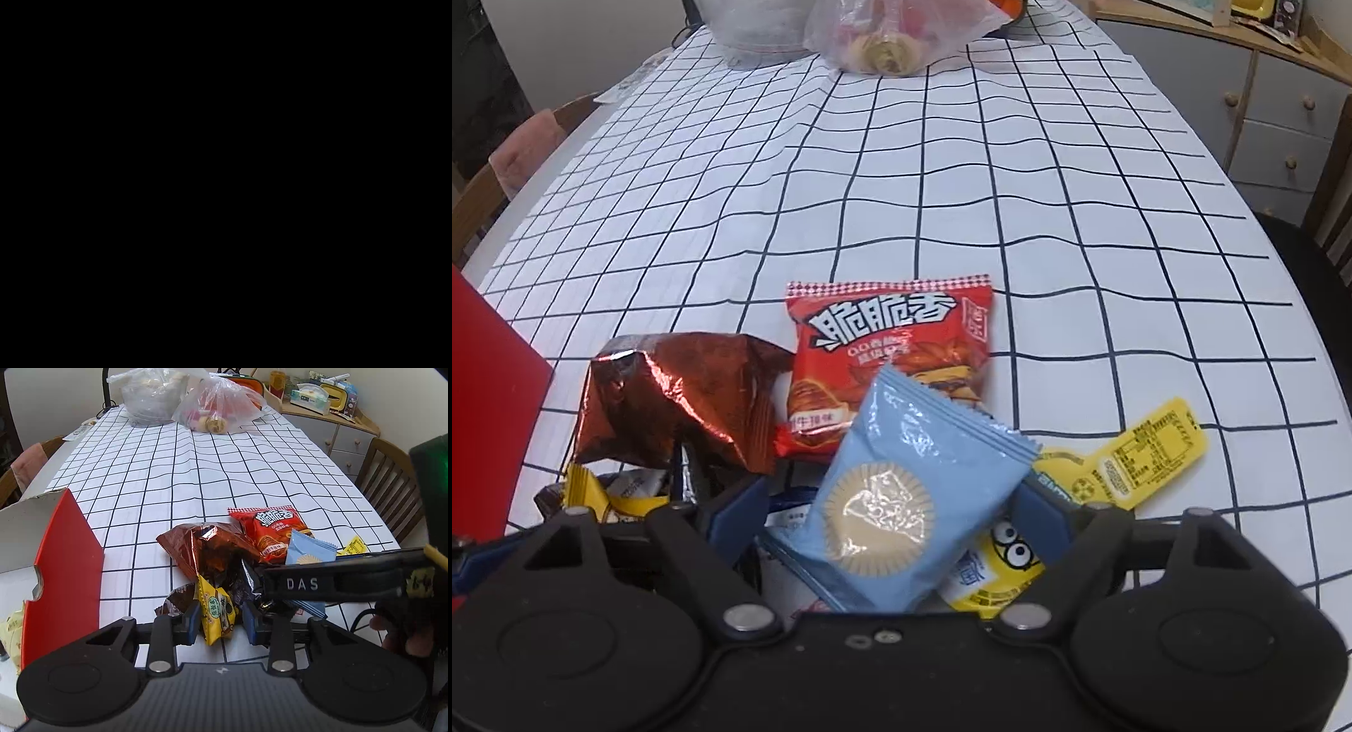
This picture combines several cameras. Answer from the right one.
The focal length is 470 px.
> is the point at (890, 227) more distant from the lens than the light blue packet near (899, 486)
yes
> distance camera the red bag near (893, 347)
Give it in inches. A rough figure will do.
7in
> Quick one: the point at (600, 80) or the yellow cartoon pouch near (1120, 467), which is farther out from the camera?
the point at (600, 80)
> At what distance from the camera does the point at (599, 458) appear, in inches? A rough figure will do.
6in
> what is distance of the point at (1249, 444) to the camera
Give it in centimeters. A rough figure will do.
17cm
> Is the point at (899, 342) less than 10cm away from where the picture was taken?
no
